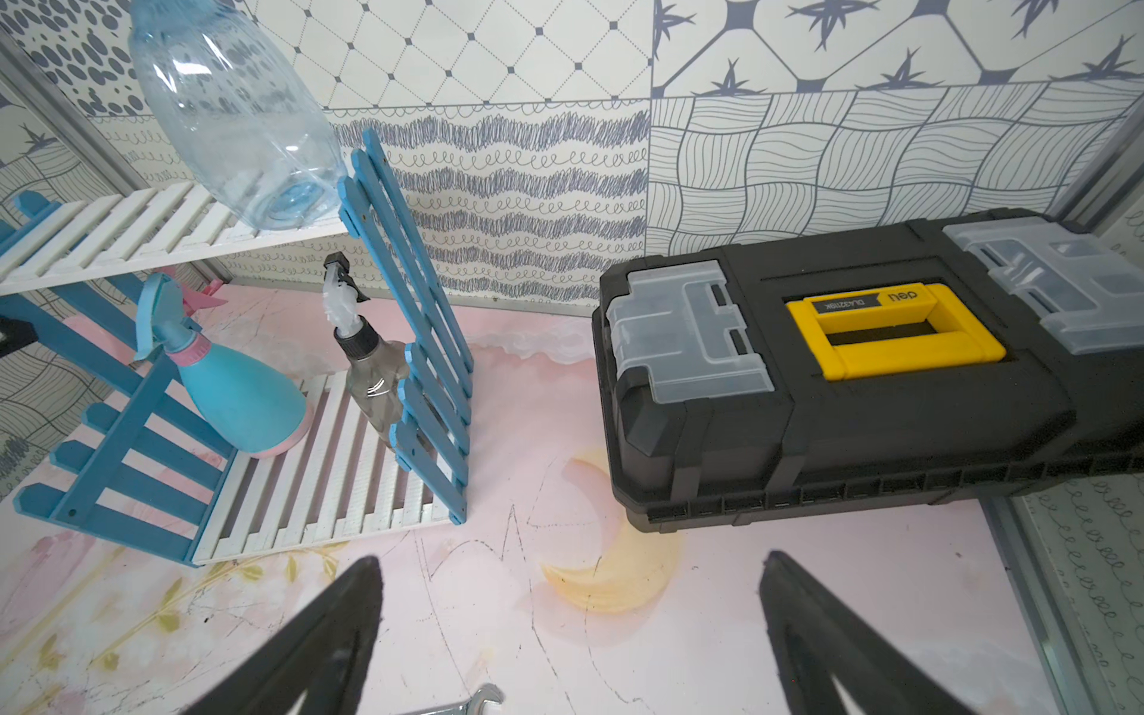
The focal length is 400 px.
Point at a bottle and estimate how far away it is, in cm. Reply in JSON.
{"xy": [236, 110], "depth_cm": 23.1}
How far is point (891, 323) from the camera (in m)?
0.304
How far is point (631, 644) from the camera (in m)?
0.344
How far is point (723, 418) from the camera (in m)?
0.265
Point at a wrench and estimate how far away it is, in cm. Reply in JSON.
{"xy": [486, 693], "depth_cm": 33.3}
